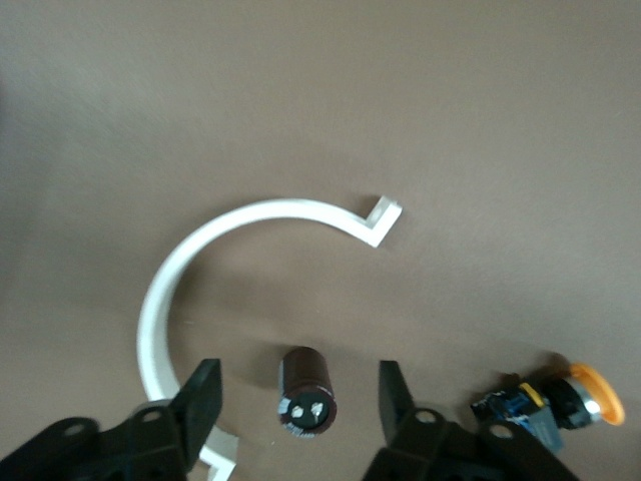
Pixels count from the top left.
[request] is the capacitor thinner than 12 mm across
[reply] No.
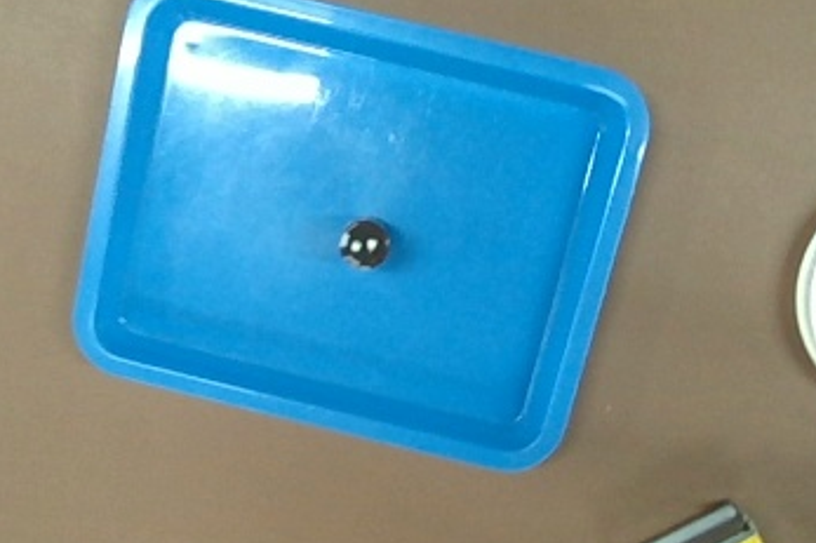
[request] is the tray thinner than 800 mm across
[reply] Yes.
